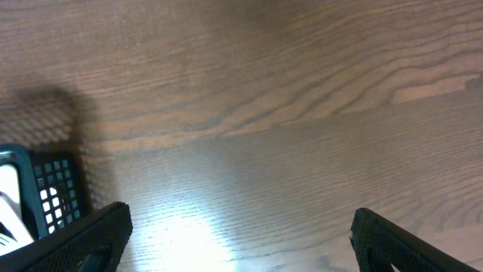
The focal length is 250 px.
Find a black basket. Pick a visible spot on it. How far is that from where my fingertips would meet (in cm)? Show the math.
Where the fingertips would meet: at (238, 224), depth ≈ 9.5 cm
Black basket: at (53, 195), depth ≈ 25.2 cm
Forward = object depth - fingertip depth = 25.2 - 9.5 = 15.7 cm
Right of the fingertips ≈ -19.3 cm
Down from the fingertips ≈ 2.8 cm
Distance = √(forward² + right² + down²) = √(15.7² + (-19.3)² + 2.8²) = 25.0 cm
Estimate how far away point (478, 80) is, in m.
0.317
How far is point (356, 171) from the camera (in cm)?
31.9
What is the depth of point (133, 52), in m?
0.304
